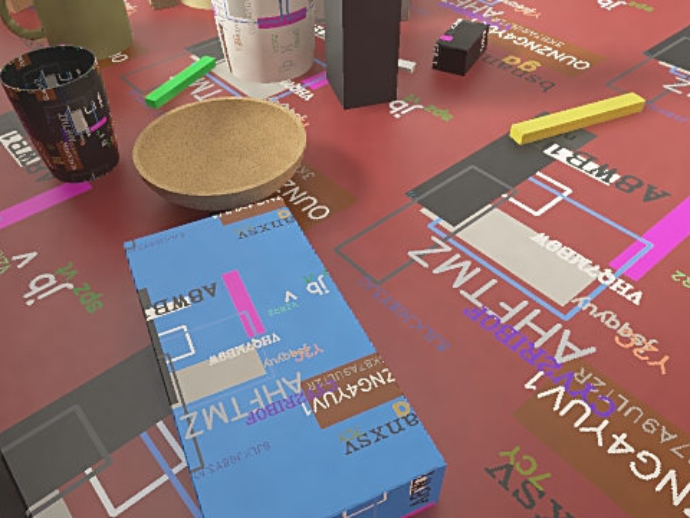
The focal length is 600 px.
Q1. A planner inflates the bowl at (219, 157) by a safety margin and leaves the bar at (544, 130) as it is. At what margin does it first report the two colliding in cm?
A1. 17.7 centimetres.

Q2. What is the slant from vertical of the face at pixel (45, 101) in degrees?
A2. 1°.

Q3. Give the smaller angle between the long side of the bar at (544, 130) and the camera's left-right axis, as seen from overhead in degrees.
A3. 23°.

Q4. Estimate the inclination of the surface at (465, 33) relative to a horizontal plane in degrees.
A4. 0°.

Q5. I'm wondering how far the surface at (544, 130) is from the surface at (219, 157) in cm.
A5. 26.7 centimetres.

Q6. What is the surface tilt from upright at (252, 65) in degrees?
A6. 6°.

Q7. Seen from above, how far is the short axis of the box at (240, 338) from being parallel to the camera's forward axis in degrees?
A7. 65°.

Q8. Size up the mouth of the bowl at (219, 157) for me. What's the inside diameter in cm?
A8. 11.8 centimetres.

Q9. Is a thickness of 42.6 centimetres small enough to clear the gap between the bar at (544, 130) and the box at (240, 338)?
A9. No.

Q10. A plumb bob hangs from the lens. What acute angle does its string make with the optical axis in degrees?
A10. 45°.

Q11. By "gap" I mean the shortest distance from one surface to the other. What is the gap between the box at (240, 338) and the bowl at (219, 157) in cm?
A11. 1.7 centimetres.

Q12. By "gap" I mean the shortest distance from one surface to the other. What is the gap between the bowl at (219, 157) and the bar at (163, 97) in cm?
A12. 8.1 centimetres.

